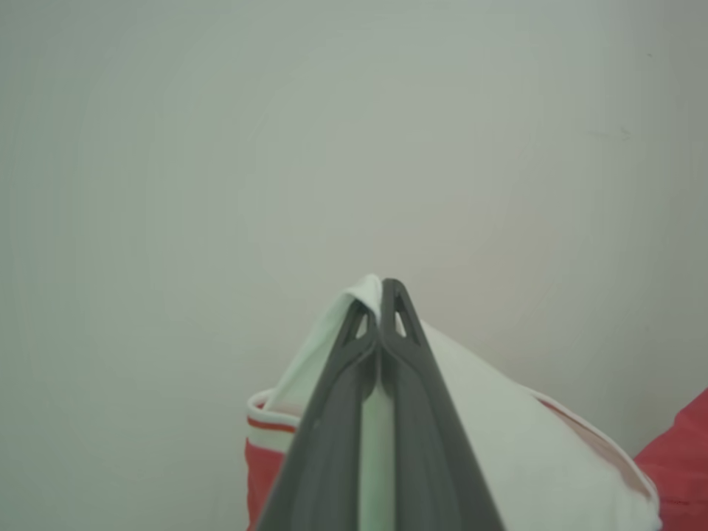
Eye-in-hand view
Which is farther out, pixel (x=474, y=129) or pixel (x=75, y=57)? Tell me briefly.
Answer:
Pixel (x=474, y=129).
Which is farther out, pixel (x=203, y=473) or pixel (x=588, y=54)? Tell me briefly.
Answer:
Pixel (x=588, y=54).
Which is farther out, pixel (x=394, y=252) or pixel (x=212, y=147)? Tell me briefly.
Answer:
Pixel (x=394, y=252).
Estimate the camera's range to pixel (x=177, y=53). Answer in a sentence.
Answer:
Pixel (x=177, y=53) sits about 0.358 m away.
